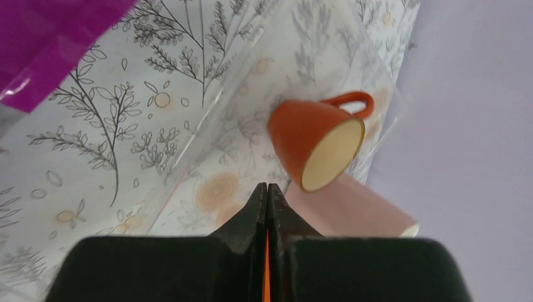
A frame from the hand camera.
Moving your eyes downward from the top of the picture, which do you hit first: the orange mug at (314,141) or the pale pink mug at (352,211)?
the orange mug
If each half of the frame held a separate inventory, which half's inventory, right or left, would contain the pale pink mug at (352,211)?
right
